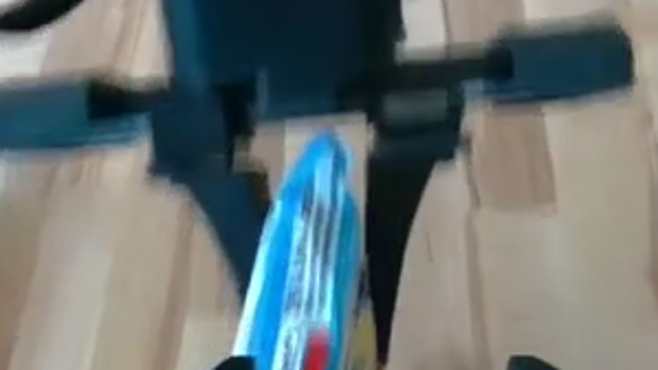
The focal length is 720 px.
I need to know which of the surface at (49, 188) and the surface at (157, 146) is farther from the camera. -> the surface at (49, 188)
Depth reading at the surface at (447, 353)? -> around 11.5 inches
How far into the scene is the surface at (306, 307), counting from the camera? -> around 6.7 inches
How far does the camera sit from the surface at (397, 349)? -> around 11.7 inches
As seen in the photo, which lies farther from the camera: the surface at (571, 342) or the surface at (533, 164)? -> the surface at (533, 164)
